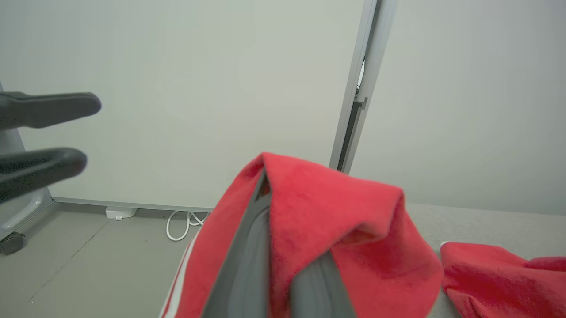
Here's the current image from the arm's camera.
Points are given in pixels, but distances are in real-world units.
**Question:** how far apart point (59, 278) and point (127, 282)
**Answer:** 18.9 cm

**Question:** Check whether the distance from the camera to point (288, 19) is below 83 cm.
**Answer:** Yes

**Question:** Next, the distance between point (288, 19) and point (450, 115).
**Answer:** 53.2 cm

